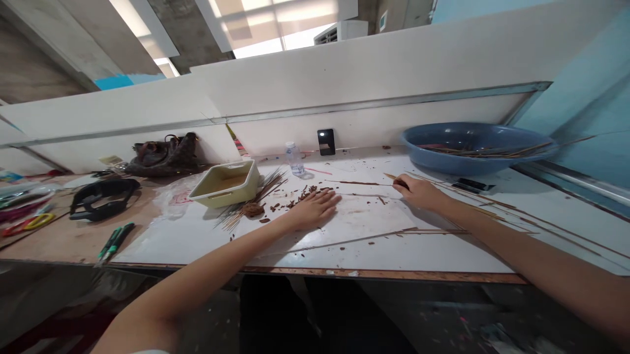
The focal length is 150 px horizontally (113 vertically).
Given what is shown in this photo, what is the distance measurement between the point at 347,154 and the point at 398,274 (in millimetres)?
625

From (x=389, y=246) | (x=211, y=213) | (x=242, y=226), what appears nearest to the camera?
(x=389, y=246)

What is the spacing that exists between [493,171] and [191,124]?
1232 mm

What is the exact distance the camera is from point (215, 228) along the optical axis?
0.458 meters

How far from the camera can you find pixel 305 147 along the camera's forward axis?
891mm

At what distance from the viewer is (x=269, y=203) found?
1.668 feet

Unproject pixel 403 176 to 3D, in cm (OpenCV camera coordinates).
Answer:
(24.7, -0.1, 40.8)

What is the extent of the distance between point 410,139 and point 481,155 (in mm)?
265

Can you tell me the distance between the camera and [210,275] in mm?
257

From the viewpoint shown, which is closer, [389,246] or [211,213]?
[389,246]

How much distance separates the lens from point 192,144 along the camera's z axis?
0.783 meters

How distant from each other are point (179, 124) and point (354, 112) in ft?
2.693

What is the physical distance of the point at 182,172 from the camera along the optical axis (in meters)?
0.793

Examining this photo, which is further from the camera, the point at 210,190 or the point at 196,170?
the point at 196,170

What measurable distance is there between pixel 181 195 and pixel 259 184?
327 millimetres

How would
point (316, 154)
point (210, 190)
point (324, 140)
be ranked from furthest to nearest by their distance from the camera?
point (316, 154)
point (324, 140)
point (210, 190)

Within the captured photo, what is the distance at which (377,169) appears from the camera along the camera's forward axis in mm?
623

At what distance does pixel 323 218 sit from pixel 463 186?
457mm

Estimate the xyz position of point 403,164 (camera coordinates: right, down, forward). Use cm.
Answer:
(38.1, -6.7, 63.1)

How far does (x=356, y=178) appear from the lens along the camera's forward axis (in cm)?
58.1

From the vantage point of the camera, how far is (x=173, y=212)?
55.8 centimetres

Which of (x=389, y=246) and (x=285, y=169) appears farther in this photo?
(x=285, y=169)

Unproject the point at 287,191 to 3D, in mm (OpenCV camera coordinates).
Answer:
(-89, 70, 558)
